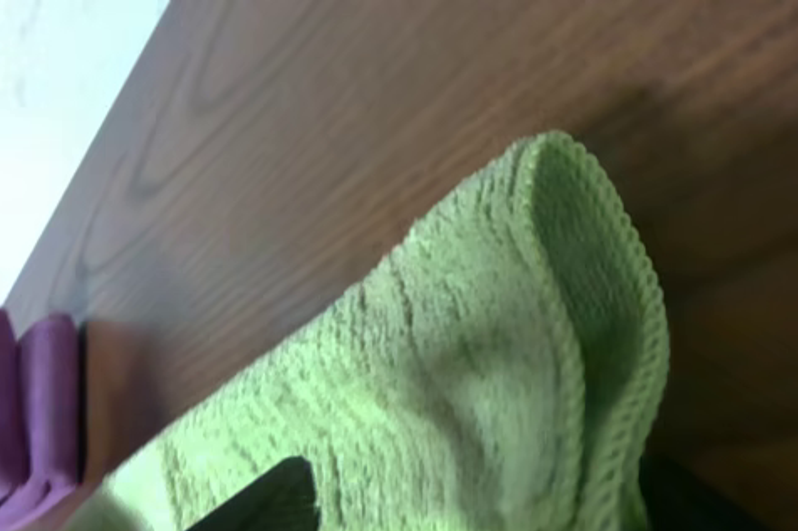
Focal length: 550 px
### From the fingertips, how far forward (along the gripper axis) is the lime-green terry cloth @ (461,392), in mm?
13

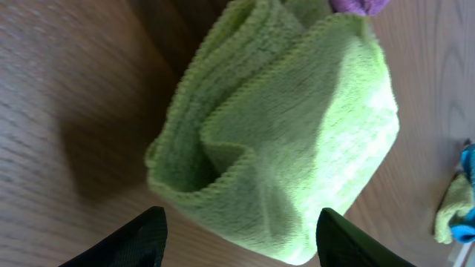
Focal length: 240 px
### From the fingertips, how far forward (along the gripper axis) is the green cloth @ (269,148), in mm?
28

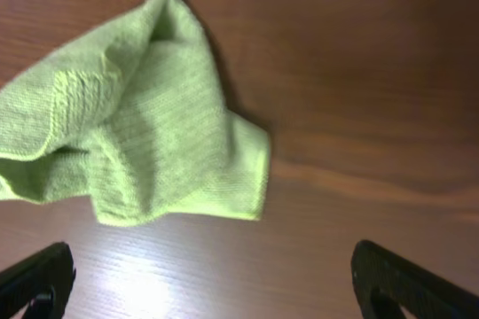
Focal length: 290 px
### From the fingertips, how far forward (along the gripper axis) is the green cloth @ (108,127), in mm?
112

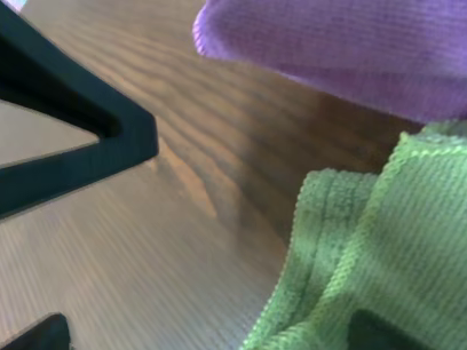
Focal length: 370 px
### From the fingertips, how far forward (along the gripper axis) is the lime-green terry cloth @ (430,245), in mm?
13

